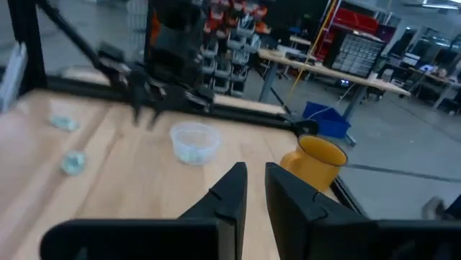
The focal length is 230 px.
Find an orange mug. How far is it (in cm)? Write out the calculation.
Position in the image: (314, 162)
Edges: (296, 147), (336, 175)
Apparent span = √((336 - 296)² + (175 - 147)²) = 49 px
Real span ≈ 9.9 cm
Distance = focal length · real span / apparent span = 230 · 9.9 / 49 = 46.5 cm
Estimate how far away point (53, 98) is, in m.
0.563
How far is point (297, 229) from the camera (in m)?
0.066
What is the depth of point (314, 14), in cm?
388.5
